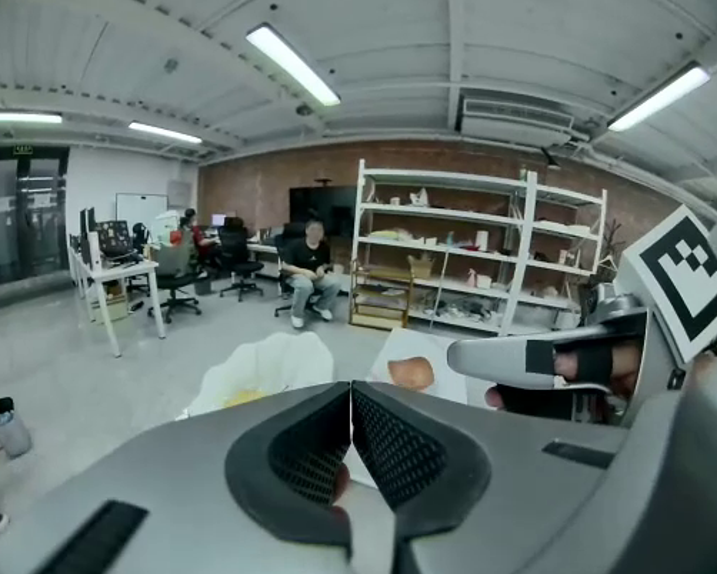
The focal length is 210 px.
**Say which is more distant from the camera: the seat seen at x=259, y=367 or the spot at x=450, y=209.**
the spot at x=450, y=209

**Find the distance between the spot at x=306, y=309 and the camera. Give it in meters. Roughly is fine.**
Depth: 2.89m.

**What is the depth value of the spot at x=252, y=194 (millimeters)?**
Roughly 3994mm from the viewpoint.

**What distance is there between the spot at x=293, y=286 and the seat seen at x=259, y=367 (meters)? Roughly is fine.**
About 1.17m, straight-line.

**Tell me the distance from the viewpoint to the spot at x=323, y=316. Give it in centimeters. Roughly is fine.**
The depth is 260cm.

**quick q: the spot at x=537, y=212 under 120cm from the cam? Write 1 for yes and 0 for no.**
0

